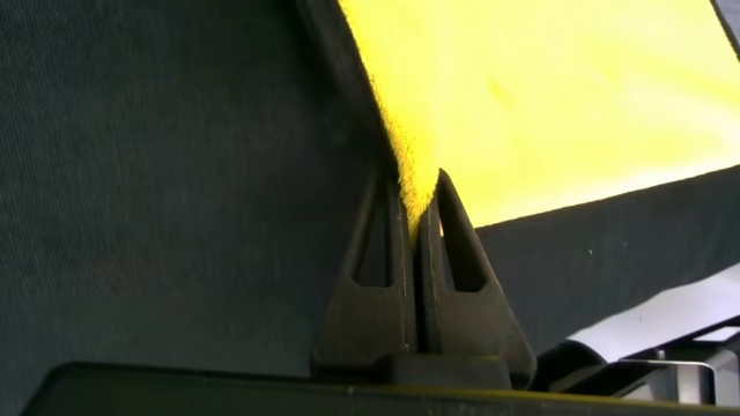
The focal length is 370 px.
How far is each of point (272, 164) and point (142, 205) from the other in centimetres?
6.3

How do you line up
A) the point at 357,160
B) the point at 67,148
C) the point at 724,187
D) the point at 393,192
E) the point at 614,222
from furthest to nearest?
the point at 724,187
the point at 614,222
the point at 357,160
the point at 67,148
the point at 393,192

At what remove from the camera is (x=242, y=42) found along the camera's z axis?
17.6cm

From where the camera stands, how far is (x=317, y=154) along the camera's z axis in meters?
0.205

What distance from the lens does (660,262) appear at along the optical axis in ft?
1.281

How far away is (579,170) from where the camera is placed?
0.697ft

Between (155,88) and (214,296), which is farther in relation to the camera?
(214,296)

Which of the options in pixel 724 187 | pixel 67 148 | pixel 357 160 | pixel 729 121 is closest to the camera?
pixel 67 148

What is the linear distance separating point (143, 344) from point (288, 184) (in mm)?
107

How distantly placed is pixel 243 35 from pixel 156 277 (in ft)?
0.407

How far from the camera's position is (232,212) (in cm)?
19.1

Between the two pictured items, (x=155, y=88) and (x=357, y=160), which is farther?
(x=357, y=160)

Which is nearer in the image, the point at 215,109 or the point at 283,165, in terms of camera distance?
the point at 215,109

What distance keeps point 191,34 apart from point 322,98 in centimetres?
6.7

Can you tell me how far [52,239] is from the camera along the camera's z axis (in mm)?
159

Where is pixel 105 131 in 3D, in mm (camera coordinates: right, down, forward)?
(-111, -32, 160)

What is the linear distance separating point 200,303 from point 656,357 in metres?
0.541

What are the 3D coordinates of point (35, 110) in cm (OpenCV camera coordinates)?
(-13.1, -3.8, 14.8)

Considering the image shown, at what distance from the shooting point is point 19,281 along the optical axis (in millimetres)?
157

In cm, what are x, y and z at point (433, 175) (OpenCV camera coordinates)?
(2.2, -1.0, 11.7)

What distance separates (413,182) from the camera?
0.375 feet

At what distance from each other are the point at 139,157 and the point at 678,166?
317mm

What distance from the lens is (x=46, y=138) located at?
0.151 metres
